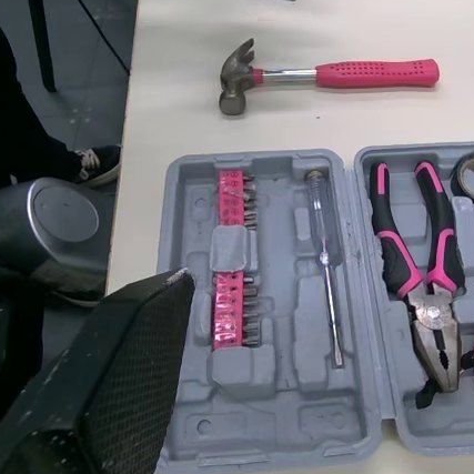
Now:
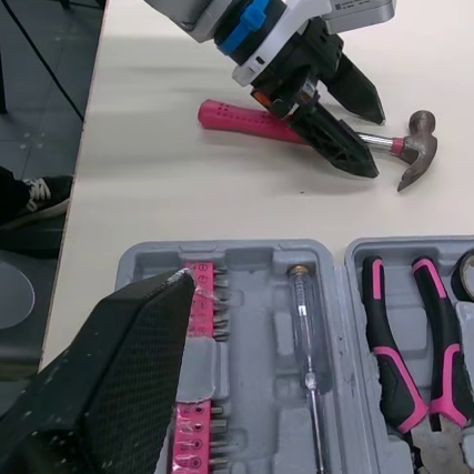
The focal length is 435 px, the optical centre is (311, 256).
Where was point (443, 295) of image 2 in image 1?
[440, 190]
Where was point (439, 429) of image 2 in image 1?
[432, 292]
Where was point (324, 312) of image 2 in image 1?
[335, 204]
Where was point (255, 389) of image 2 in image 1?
[280, 266]
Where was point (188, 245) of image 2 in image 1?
[221, 157]
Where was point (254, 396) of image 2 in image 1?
[279, 272]
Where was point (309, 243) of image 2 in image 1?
[323, 152]
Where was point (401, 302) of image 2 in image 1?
[403, 199]
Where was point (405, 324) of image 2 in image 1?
[407, 217]
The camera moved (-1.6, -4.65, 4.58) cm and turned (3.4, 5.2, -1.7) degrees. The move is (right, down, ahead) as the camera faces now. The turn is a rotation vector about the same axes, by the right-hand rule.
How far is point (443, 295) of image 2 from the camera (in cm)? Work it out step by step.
In image 1: (440, 190)
Lens distortion: small
Without the rotation = (440, 190) rotated by (-3.4, -5.2, 1.7) degrees = (399, 221)
Disparity in y = 221 - 295 = -74 px
Pixels from centre = 221 - 256 = -35 px
Depth = (focal length * move down - pixels from centre * move ahead) / disparity = (435 * (-4.65) - (-35) * 4.58) / (-74) = (-2022.75 - (-160.3)) / (-74) = -1862.45 / (-74) = 25.2 cm
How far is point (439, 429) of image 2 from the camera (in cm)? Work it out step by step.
In image 1: (432, 292)
Lens distortion: small
Without the rotation = (432, 292) rotated by (-3.4, -5.2, 1.7) degrees = (390, 320)
Disparity in y = 320 - 429 = -109 px
Pixels from centre = 320 - 256 = 64 px
Depth = (focal length * move down - pixels from centre * move ahead) / disparity = (435 * (-4.65) - 64 * 4.58) / (-109) = (-2022.75 - 293.12) / (-109) = -2315.87 / (-109) = 21.2 cm
